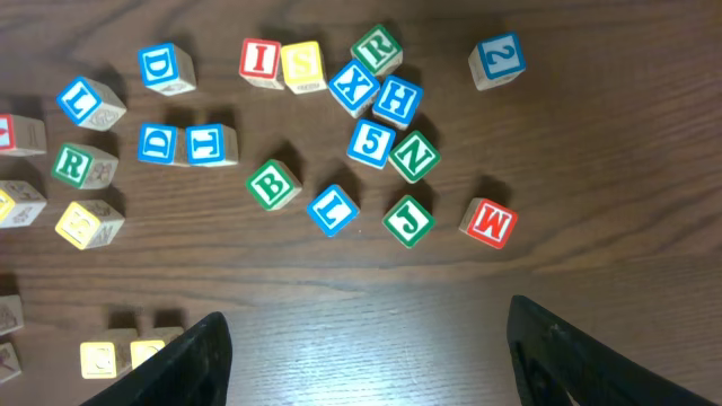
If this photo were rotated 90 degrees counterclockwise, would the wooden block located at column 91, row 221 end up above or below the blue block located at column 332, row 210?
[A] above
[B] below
[B]
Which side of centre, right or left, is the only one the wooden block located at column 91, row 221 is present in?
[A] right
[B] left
[B]
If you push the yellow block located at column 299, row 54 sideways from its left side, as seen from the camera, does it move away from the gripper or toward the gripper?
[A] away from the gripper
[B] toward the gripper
[B]
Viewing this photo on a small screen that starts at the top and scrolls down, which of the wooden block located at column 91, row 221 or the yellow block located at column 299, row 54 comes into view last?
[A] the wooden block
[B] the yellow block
[A]
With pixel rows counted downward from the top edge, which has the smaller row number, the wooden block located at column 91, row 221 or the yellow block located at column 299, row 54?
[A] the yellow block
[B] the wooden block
[A]
